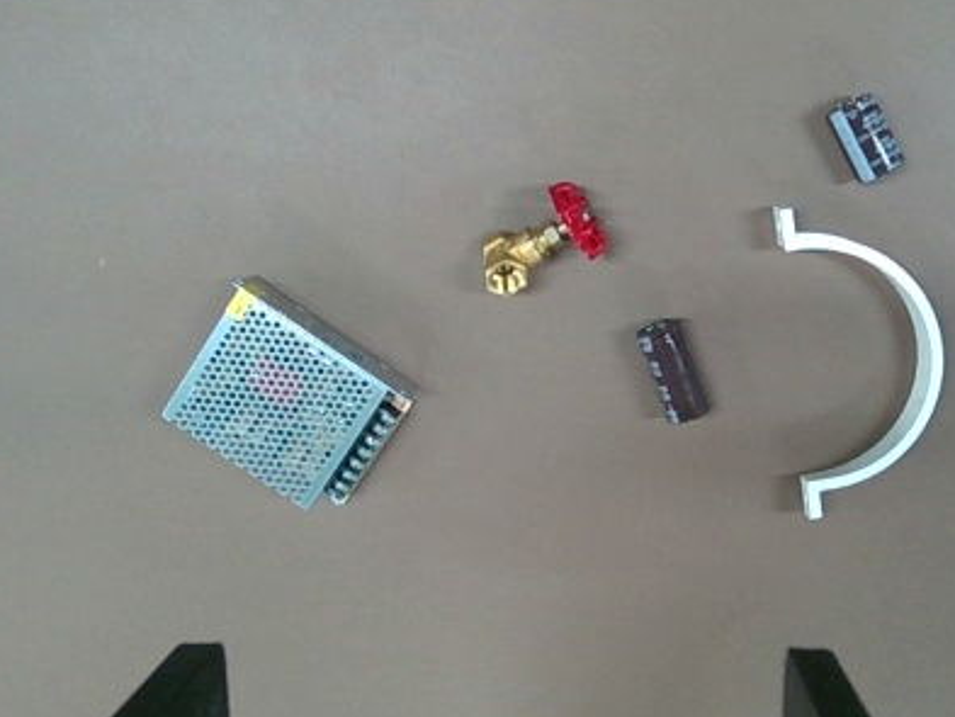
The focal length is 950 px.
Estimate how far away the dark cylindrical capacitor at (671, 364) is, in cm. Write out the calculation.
Actual size ~ 6.5 cm
Edges: (657, 323), (690, 419)
Size in pixels = sqrt((690 - 657)**2 + (419 - 323)**2) = 102 px
Distance from the camera = focal length * actual size / size in pixels = 950 * 6.5 / 102 = 60.5 cm
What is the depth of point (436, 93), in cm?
58.2
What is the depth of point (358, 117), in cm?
58.6
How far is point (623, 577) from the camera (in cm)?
63.9
